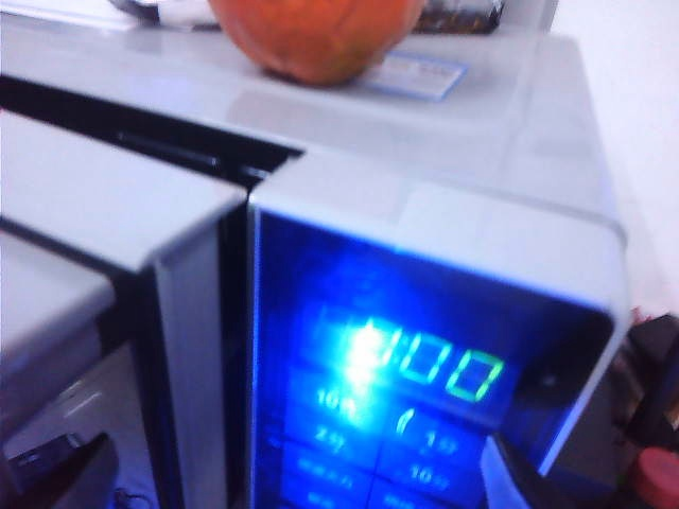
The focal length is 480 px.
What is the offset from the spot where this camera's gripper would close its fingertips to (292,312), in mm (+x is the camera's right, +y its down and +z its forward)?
(-4, -23, 20)

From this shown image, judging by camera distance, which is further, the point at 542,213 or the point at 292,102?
the point at 292,102

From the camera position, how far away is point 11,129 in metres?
0.117

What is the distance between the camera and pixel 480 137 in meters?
0.142

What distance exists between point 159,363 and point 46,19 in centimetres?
18.8

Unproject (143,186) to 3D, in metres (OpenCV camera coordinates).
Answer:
(-0.042, -0.014, 0.102)

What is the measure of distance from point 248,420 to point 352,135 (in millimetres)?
87

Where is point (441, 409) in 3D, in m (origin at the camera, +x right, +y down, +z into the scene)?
(0.023, 0.037, 0.114)

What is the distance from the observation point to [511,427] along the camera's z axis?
4.28 inches

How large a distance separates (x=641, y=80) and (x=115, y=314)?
481 mm

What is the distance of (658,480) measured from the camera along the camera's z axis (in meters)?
0.260

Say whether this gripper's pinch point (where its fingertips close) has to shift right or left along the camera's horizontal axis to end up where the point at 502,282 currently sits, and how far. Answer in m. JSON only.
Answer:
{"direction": "right", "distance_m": 0.039}

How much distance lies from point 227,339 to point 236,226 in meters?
0.032

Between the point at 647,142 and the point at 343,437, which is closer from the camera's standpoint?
the point at 343,437

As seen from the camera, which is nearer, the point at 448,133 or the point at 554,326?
the point at 554,326

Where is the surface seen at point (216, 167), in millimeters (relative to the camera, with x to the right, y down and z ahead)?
(-37, -25, 140)

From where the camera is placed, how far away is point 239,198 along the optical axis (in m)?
0.103

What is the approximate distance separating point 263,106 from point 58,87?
61 millimetres

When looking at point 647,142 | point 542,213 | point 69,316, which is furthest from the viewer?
point 647,142

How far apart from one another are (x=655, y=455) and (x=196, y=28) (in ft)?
1.077

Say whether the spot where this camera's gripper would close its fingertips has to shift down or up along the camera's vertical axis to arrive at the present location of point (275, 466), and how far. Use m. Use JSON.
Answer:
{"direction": "down", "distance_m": 0.028}

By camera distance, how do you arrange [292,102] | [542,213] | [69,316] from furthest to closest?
1. [292,102]
2. [542,213]
3. [69,316]

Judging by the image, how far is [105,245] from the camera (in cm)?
8.4

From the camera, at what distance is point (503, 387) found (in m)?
0.104

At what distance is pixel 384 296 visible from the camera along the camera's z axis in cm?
10.4

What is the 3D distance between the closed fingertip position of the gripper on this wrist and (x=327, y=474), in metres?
0.054

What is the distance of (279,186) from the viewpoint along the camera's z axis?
0.353 ft
